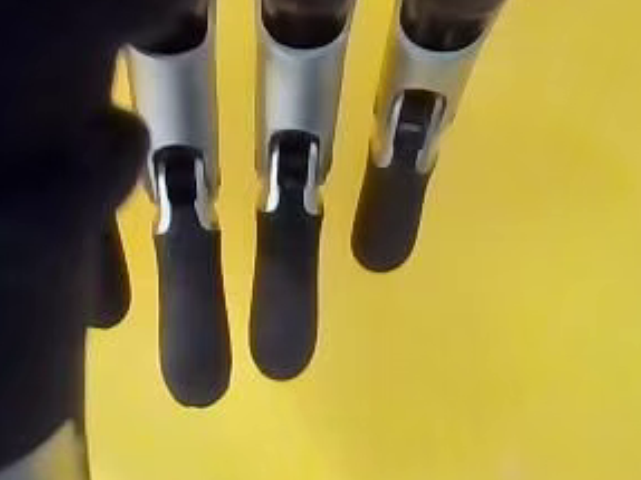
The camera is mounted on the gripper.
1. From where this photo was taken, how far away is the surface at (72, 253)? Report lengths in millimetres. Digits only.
53
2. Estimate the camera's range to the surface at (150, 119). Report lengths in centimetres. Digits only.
11.5
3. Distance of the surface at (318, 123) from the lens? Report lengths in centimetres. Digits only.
12.6
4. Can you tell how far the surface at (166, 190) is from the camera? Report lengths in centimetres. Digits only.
12.2
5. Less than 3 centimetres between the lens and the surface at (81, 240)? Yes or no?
no
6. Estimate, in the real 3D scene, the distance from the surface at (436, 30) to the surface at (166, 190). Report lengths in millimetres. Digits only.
52
